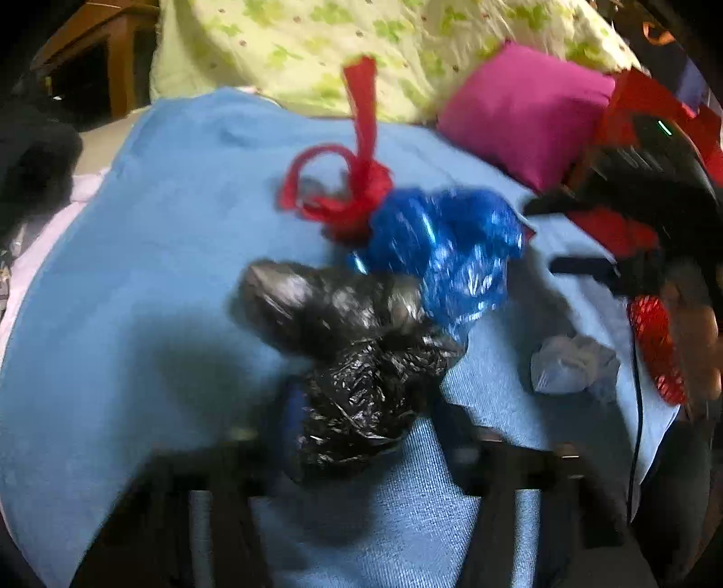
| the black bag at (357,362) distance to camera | 10 centimeters. |
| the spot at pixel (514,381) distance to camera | 14 centimeters. |
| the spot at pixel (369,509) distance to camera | 9 centimeters. |
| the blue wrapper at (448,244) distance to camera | 12 centimeters. |
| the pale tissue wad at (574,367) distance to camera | 13 centimeters. |
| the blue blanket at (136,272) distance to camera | 15 centimeters. |
